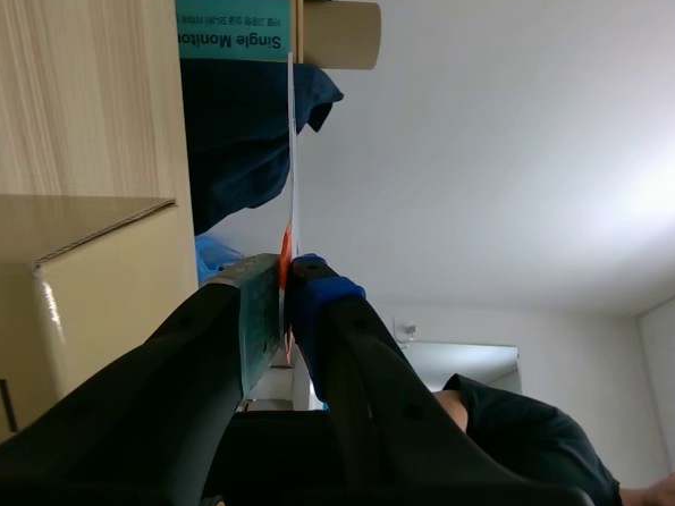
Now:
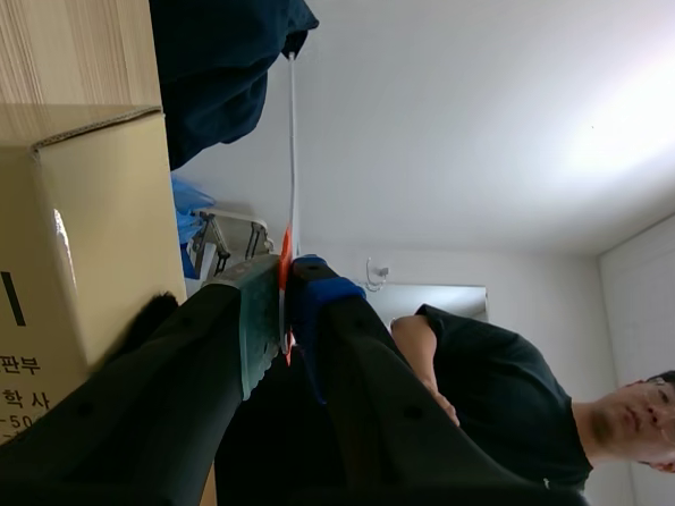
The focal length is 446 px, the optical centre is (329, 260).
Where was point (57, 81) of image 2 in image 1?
[87, 163]
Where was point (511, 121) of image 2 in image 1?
[538, 182]
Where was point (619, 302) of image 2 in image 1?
[664, 367]
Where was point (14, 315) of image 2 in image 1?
[7, 421]
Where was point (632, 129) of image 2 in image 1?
[665, 189]
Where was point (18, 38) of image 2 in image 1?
[53, 128]
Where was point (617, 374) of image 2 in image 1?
[667, 447]
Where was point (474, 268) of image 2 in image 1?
[505, 327]
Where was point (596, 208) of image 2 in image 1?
[631, 267]
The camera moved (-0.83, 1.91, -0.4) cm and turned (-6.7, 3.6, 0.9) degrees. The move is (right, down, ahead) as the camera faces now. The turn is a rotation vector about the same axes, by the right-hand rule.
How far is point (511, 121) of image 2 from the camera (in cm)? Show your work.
Same point in image 1: (538, 182)
Lens distortion: small
With the camera's turn undone = (538, 182) rotated by (6.7, -3.6, -0.9) degrees = (508, 127)
Shift in y = 127 - 121 = 6 px, too small to triangulate
Estimated depth ≈ 137.9 cm
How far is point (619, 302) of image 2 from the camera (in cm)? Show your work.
Same point in image 1: (664, 367)
Lens distortion: small
With the camera's turn undone = (664, 367) rotated by (6.7, -3.6, -0.9) degrees = (617, 305)
Shift in y = 305 - 302 = 3 px, too small to triangulate
Estimated depth ≈ 215.9 cm
